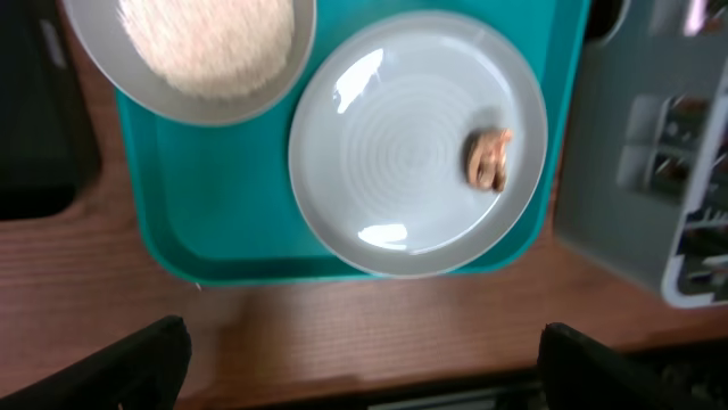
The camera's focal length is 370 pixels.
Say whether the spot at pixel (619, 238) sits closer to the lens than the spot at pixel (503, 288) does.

yes

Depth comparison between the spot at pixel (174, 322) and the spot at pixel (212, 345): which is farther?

the spot at pixel (212, 345)

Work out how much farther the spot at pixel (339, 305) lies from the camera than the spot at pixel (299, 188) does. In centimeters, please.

5.8cm

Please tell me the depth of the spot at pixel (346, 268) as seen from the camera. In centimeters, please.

29.3cm

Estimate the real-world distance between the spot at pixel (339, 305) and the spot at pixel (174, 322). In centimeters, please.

23.5cm

